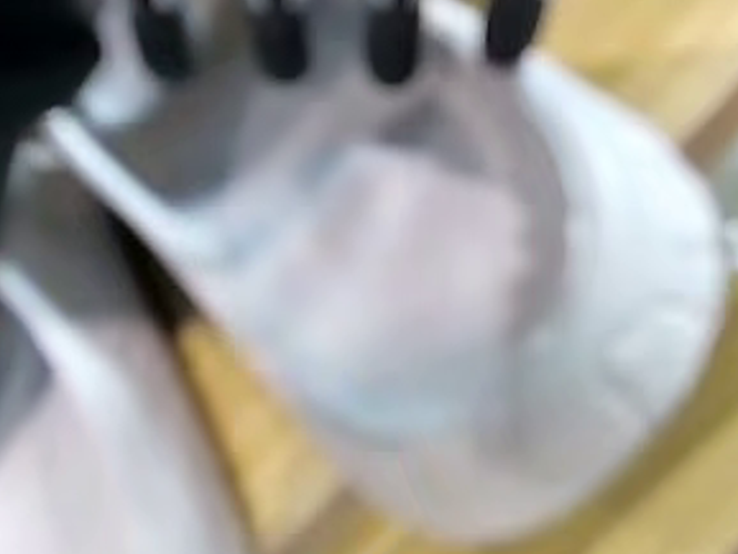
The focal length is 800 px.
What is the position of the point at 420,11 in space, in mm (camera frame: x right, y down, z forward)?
(9, -48, 141)

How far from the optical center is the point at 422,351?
0.531 feet

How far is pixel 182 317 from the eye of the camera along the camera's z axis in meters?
0.235

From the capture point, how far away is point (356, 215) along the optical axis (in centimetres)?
17.3

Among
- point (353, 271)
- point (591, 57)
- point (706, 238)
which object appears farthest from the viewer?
point (591, 57)

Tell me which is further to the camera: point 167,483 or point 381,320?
point 167,483

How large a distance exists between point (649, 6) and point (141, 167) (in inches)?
4.96

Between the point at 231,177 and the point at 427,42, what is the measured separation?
0.057 metres

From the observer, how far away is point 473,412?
6.12 inches

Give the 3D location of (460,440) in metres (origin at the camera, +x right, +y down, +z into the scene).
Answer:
(0.018, 0.031, 0.156)

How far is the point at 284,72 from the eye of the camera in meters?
0.157

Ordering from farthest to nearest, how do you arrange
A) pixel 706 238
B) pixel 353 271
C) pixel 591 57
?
pixel 591 57
pixel 353 271
pixel 706 238

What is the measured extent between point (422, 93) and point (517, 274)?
0.040 metres

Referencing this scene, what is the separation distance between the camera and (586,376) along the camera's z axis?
0.490ft

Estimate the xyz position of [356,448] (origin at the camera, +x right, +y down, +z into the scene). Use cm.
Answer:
(-0.2, 3.4, 16.4)

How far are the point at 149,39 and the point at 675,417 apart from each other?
283 millimetres

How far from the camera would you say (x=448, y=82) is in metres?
0.150

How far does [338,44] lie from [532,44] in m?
0.039

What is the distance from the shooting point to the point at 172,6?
14.6cm

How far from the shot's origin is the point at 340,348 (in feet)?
0.554

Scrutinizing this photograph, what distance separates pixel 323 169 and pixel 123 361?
0.073 meters

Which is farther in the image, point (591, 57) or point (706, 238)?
point (591, 57)

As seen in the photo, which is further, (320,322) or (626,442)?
(320,322)
